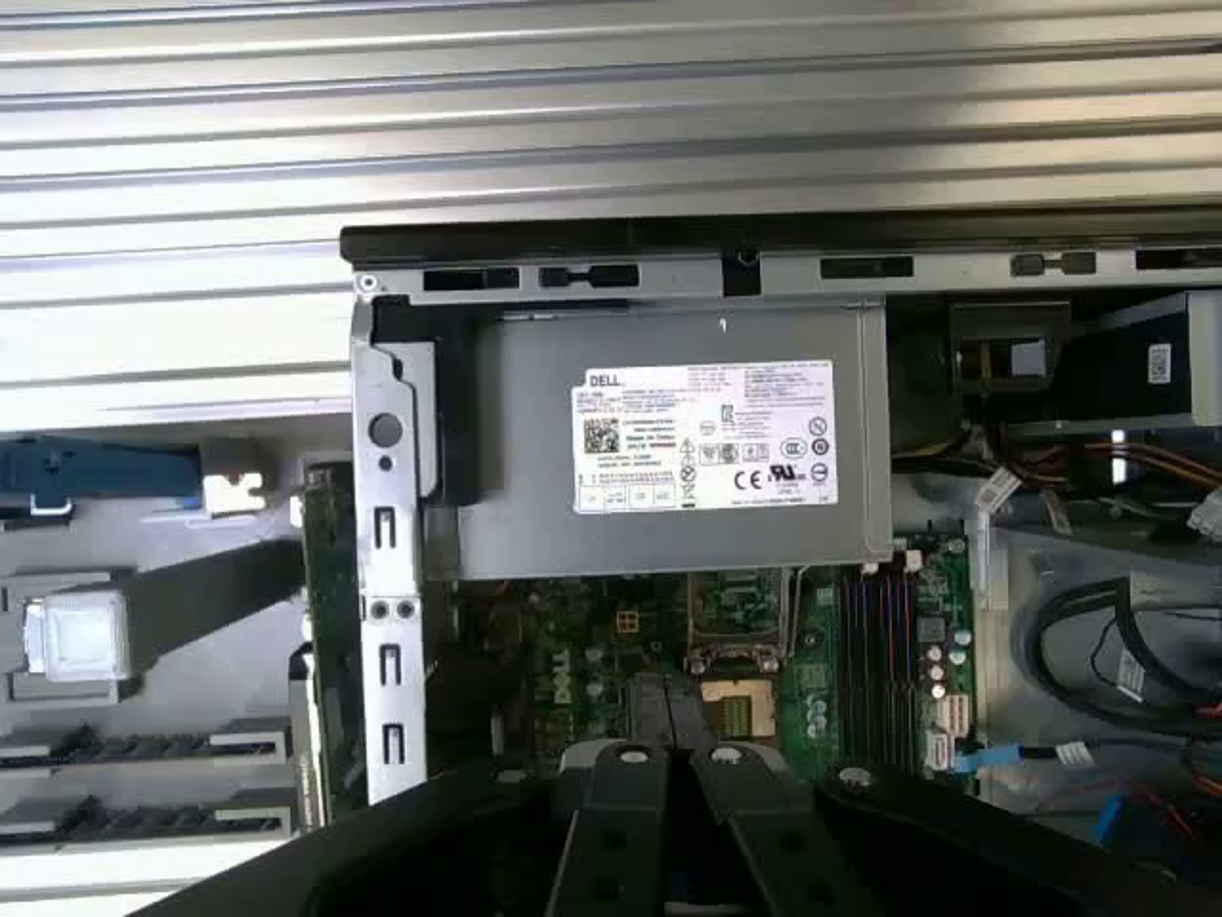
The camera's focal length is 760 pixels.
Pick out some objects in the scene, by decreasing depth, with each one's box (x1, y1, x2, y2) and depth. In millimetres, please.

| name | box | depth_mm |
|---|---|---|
| black cable | [1022, 579, 1222, 741] | 371 |
| black cable | [892, 455, 995, 478] | 364 |
| blue plastic part | [953, 743, 1022, 774] | 355 |
| green expansion card | [302, 462, 365, 821] | 314 |
| blue plastic part | [0, 437, 202, 508] | 250 |
| silver power supply unit | [458, 302, 890, 579] | 223 |

